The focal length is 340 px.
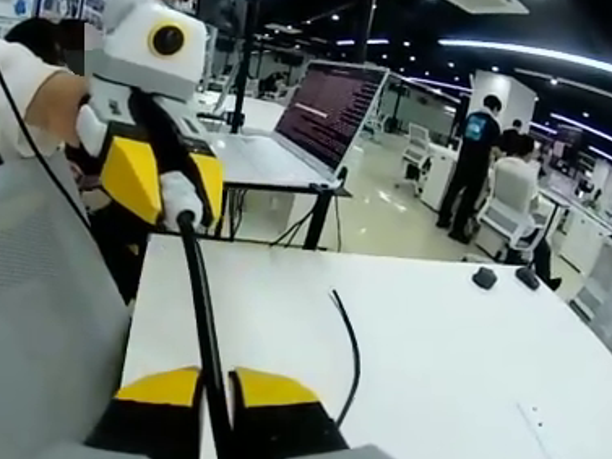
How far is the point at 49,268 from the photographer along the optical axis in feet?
0.848

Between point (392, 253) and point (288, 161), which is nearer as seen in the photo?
point (288, 161)

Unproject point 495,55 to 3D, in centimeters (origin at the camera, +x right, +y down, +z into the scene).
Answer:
(342.5, -278.1, 461.9)

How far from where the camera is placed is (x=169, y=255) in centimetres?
55.7

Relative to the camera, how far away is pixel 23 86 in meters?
0.205

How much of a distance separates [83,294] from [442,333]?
571mm

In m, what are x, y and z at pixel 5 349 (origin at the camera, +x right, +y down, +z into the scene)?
(-0.223, 0.099, 0.175)

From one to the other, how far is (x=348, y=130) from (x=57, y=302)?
56.2 cm

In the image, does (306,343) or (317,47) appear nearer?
(306,343)

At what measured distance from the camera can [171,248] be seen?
57.8 cm

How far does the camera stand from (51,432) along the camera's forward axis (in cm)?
19.3

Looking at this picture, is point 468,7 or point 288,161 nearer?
point 288,161

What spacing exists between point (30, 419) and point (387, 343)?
480mm

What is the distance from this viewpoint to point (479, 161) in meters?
3.157

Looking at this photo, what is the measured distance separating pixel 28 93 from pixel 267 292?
0.441m

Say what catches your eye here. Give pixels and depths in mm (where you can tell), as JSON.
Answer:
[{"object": "gland", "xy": [179, 201], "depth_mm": 141}, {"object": "cable", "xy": [195, 297]}]

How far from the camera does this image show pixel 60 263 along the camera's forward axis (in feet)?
0.912

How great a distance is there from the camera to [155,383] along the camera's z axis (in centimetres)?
8.8
